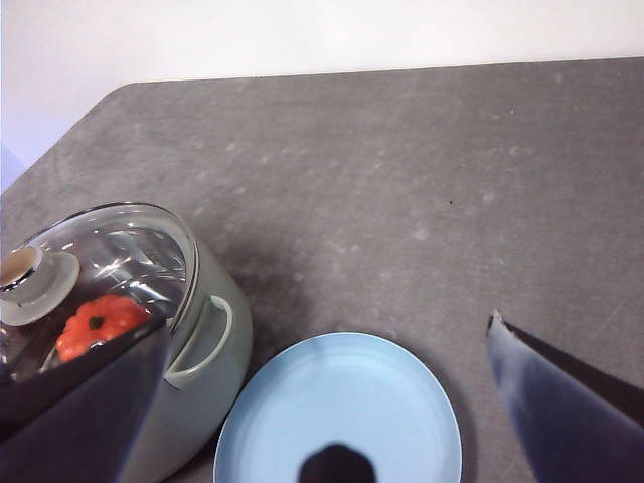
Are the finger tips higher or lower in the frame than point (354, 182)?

Lower

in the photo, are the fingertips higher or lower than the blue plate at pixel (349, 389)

Higher

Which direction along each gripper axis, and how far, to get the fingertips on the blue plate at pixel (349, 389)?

Right 1.8 centimeters; down 20.4 centimeters; forward 22.0 centimeters

